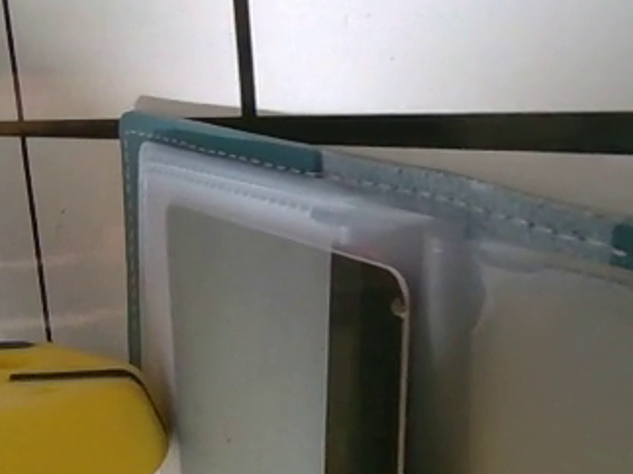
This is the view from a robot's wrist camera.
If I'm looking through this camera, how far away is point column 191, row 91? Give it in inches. 5 inches
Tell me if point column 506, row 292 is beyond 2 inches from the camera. Yes
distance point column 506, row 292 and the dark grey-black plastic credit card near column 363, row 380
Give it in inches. 1 inch
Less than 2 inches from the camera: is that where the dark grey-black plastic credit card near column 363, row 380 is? No
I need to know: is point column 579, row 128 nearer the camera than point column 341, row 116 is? Yes
